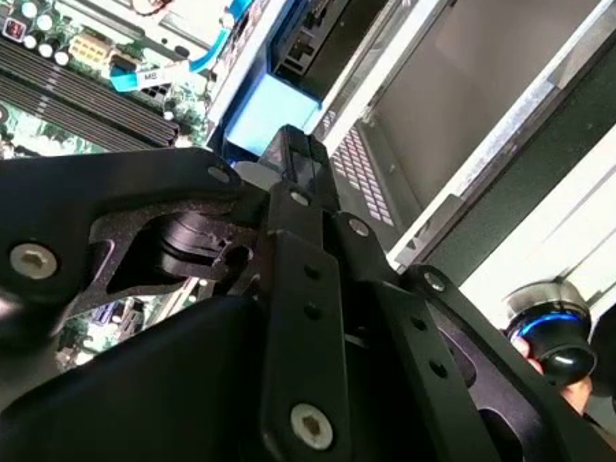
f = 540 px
Tell me how far it is between the surface at (353,116) and the surface at (405,97). I need it in cm. -> Around 13 cm.
Depth of the surface at (464,358) from the viewer (cm)? -> Roughly 12 cm from the viewpoint.
Which would the camera see as farther away: the surface at (405,97) or the surface at (566,424)? -> Probably the surface at (405,97).
Distance of the surface at (596,44) relative to the surface at (141,405) (cm)? -> 16 cm or so.
Say the depth of the surface at (260,96). I need it in cm. -> I'd say 17 cm.
Estimate how far the surface at (260,96) lies from the surface at (464,358) in the physical scene. I need it in cm. -> My estimate is 10 cm.
What distance is the surface at (353,116) from the camera at (cm)? -> It's about 18 cm away.
Need depth of the surface at (141,405) from the camera. I need it in cm. -> Estimated at 6 cm.
